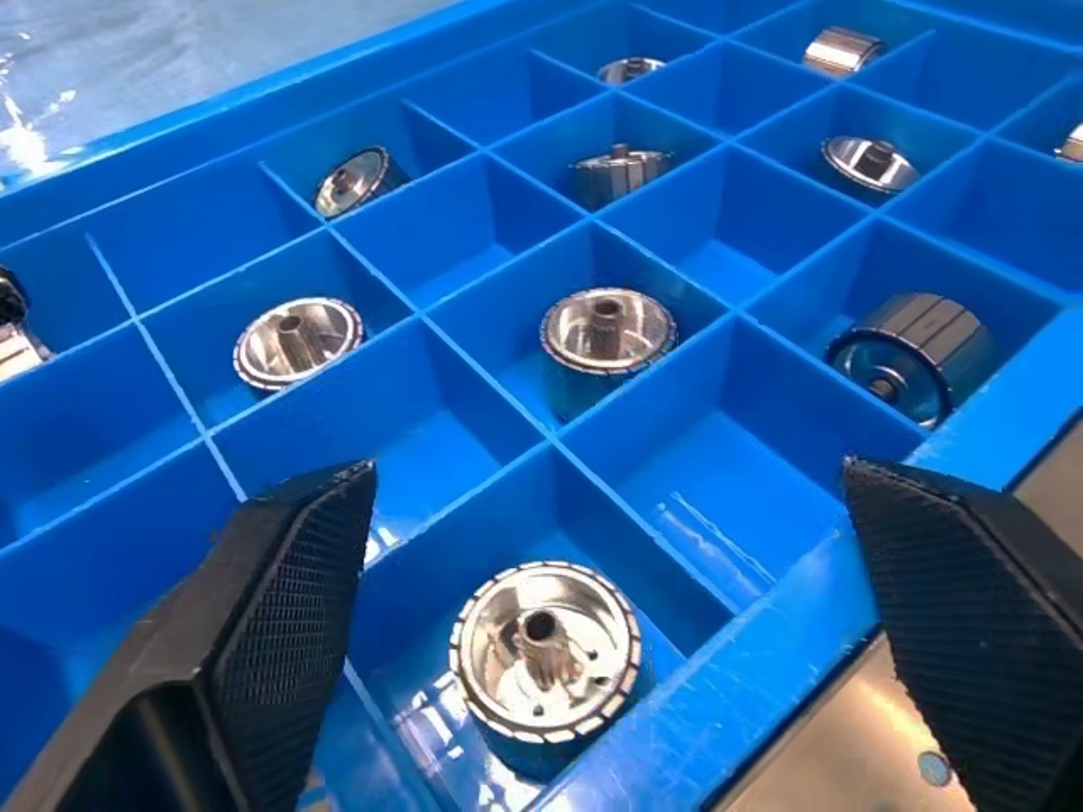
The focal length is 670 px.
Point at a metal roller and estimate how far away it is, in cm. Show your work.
Position in the image: (547, 643)
Edges: (475, 720), (617, 589)
Span in the image = sqrt((617 - 475)^2 + (720 - 589)^2) = 193 px
True span: about 3.5 cm
Depth = focal length * true span / span in the image = 670 * 3.5 / 193 = 12.2 cm
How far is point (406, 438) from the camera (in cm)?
18.4
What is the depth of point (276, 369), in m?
0.17
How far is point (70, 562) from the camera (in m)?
0.14
